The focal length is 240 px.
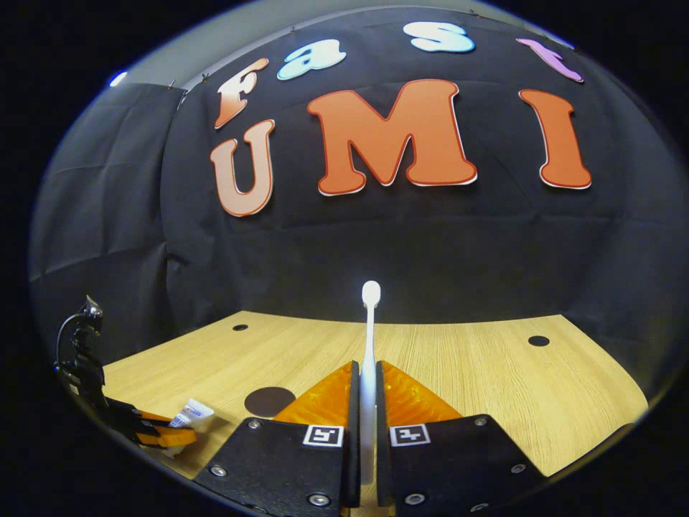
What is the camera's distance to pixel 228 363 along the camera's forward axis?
432mm

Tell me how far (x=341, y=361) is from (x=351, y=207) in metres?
0.383

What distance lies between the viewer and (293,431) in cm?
5.9

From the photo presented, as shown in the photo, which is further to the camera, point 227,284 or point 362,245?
point 227,284

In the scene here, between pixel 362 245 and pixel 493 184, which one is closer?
pixel 493 184

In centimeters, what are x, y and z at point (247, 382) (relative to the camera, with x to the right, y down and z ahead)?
(-20.0, 27.4, 36.5)

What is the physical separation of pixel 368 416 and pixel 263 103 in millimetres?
740

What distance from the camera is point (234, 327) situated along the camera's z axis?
0.648m

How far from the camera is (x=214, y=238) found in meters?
0.702

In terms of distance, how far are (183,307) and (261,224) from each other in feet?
1.476

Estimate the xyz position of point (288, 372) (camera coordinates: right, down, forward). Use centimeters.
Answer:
(-11.8, 26.0, 40.8)

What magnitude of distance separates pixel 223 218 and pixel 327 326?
1.642 feet

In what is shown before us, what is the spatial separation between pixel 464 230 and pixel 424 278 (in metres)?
0.159

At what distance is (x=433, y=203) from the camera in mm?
445

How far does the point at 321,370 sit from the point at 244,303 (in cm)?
48.8

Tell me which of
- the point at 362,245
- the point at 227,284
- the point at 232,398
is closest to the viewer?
the point at 232,398

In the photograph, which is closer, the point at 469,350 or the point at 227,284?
the point at 469,350

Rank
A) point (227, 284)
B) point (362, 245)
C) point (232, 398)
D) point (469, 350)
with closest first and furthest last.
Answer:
point (232, 398)
point (469, 350)
point (362, 245)
point (227, 284)

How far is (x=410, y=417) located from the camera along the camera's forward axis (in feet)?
0.238

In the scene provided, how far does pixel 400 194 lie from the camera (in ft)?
1.516

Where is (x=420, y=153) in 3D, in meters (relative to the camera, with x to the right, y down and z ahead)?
(0.150, -0.245, 0.406)

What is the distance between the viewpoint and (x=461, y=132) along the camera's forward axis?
35.8 centimetres

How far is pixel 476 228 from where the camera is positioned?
16.86 inches
